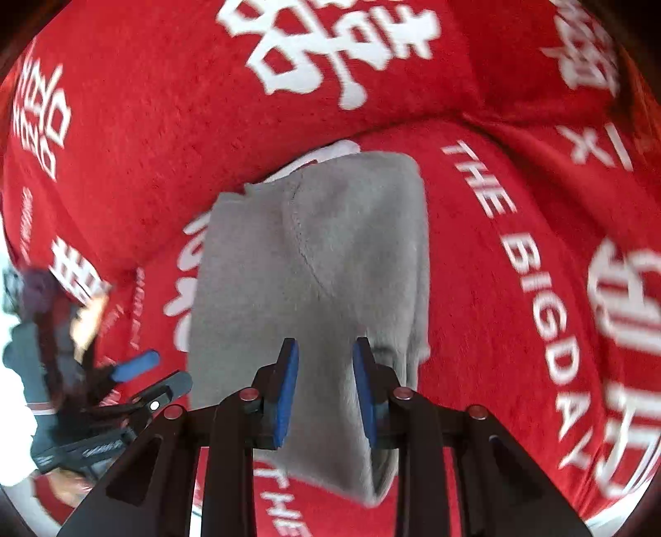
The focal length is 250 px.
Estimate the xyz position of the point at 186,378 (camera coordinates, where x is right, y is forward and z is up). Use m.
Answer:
(-0.119, 0.183, -0.084)

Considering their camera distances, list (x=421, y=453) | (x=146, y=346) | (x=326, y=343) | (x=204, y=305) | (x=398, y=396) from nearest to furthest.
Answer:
(x=421, y=453) → (x=398, y=396) → (x=326, y=343) → (x=204, y=305) → (x=146, y=346)

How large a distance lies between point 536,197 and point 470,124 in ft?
0.354

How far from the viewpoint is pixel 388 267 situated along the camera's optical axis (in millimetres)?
149

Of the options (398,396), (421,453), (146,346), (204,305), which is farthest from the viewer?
(146,346)

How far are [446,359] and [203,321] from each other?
0.621 feet

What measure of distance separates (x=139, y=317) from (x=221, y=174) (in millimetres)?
357

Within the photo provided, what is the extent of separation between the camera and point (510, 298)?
137 mm

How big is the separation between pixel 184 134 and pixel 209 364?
8.60 inches

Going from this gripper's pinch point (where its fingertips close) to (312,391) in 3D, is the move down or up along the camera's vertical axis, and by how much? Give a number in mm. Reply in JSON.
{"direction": "down", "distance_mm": 30}

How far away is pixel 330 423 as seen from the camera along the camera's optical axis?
129mm

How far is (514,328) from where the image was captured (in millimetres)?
129

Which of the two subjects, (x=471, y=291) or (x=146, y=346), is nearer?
(x=471, y=291)

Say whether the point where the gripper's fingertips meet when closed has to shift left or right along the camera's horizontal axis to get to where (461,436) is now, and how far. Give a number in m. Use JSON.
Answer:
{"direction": "right", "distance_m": 0.042}

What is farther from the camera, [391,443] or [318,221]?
[318,221]

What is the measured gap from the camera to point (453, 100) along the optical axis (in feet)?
0.599

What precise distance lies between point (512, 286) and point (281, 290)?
0.533 ft

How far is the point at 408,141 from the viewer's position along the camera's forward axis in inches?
8.60

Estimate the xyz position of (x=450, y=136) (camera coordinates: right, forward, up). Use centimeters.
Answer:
(12.5, 20.1, 14.3)

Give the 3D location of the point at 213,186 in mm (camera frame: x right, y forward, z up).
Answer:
(-137, 273, 115)

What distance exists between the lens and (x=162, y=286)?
0.378m

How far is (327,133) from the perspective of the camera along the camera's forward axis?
0.229 metres

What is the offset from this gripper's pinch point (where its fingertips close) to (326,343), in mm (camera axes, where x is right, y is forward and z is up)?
(-1, 20, -2)

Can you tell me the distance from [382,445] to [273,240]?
0.552ft

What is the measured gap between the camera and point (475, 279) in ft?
0.498

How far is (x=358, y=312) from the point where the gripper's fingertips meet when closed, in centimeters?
2.9
